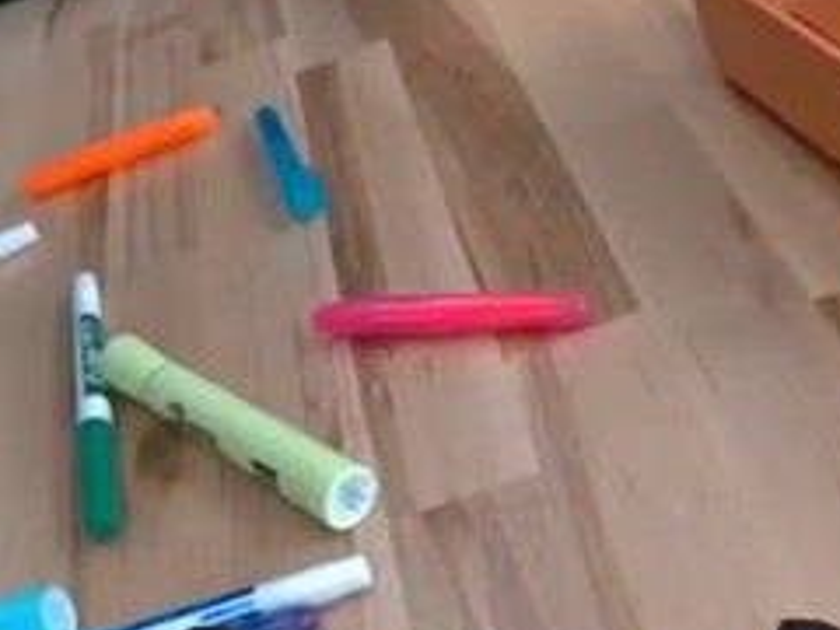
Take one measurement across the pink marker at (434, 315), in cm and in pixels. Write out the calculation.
Real size: about 8.7 cm
Opposite edges: (316, 319), (589, 312)
Apparent size = sqrt((589 - 316)^2 + (319 - 312)^2) = 273 px
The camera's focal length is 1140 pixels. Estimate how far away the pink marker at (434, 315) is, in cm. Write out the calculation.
Depth = focal length * real size / apparent size = 1140 * 8.7 / 273 = 36.3 cm
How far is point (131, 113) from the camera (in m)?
0.530
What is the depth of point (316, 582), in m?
0.291
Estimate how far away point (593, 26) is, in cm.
46.2
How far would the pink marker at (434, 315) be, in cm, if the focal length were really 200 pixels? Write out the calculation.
Depth = focal length * real size / apparent size = 200 * 8.7 / 273 = 6.4 cm
